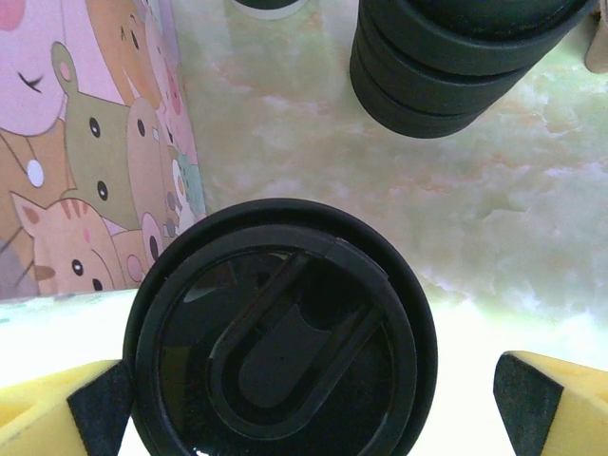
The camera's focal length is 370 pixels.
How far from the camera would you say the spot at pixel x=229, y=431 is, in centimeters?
About 9.4 cm

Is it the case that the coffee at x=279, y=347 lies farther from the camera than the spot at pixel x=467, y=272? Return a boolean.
False

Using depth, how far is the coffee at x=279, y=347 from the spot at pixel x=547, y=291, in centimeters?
About 19.2 cm

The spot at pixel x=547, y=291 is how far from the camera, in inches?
About 8.5 in

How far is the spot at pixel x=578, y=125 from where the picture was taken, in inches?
About 8.9 in

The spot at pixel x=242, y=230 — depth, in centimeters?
About 9.5 cm

